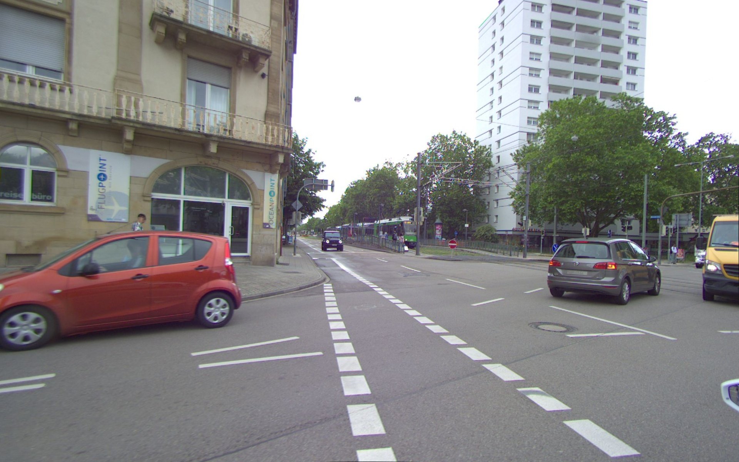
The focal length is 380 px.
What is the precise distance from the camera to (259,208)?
1562 cm

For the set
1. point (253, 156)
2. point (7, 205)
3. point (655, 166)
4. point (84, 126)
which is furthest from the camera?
point (655, 166)

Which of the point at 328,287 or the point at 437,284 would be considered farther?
the point at 437,284

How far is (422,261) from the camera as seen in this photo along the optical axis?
20.4 m

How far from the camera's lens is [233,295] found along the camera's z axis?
6470 millimetres

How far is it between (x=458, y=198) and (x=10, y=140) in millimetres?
68136

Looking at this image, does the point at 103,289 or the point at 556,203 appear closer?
the point at 103,289

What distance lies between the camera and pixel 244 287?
6618 mm

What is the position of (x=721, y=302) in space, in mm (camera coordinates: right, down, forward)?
(8073, 1536, 8760)

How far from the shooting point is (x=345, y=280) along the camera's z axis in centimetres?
1210

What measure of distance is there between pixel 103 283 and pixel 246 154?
10628 millimetres

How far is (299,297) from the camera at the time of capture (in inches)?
344

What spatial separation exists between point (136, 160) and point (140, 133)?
902mm

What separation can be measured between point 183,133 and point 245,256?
869cm

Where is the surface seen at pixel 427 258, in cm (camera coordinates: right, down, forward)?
(330, 143, 2277)

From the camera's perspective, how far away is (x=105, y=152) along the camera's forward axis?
12.4 m

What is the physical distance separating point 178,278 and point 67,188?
905cm

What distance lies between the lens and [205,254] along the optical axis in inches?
249

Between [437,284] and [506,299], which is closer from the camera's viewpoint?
[506,299]

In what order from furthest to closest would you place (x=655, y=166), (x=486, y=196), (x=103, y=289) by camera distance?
(x=486, y=196) > (x=655, y=166) > (x=103, y=289)

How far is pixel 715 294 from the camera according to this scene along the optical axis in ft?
33.0

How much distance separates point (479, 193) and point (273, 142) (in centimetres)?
6931

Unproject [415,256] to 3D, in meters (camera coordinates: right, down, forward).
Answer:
(2.71, 1.42, 23.98)
